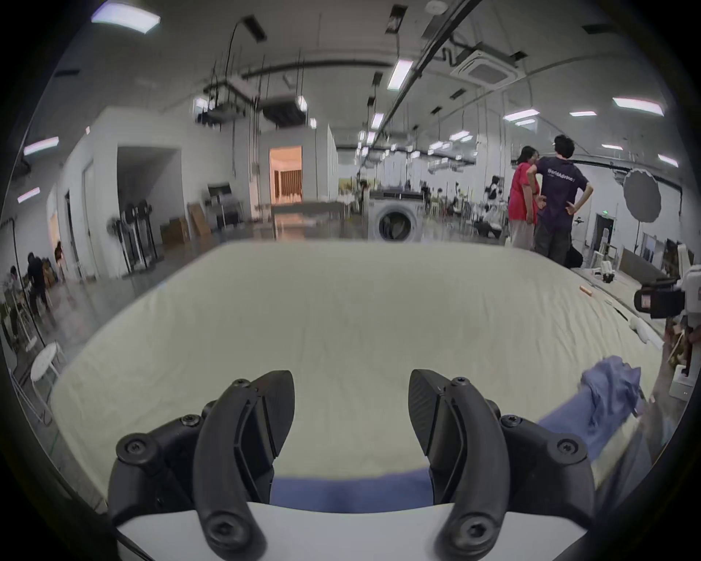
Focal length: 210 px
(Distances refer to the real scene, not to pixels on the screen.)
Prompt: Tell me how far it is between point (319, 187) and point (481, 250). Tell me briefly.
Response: As the crow flies, point (319, 187) to point (481, 250) is 637.3cm.

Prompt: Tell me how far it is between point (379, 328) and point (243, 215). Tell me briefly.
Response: As the crow flies, point (379, 328) to point (243, 215) is 678.6cm.

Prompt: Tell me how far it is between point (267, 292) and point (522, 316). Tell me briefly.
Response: As the crow flies, point (267, 292) to point (522, 316) is 67.9cm.

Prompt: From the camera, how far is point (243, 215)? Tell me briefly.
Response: The depth at point (243, 215) is 580.9cm.

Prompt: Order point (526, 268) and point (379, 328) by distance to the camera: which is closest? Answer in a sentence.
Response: In this photo, of point (526, 268) and point (379, 328), the one closer to the camera is point (379, 328).

